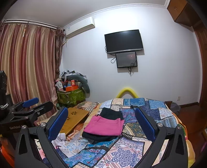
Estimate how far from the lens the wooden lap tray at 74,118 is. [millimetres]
roughly 786 mm
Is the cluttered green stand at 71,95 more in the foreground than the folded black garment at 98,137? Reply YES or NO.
NO
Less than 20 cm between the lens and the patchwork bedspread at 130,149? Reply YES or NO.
NO
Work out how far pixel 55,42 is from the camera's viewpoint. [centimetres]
roughly 175.6 cm
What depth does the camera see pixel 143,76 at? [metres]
roughly 1.408 m
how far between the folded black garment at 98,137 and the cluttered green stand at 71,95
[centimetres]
roughly 131.3 cm
